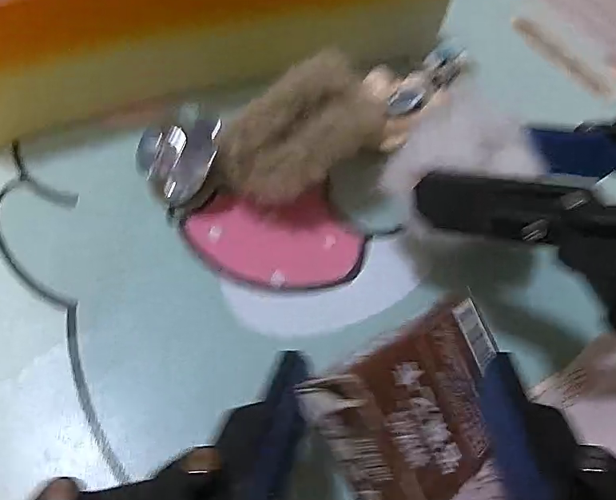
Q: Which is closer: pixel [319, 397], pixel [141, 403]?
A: Pixel [319, 397].
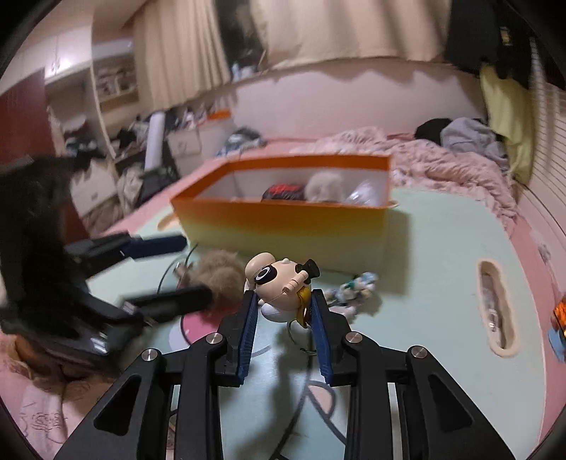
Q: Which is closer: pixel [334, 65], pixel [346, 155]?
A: Pixel [346, 155].
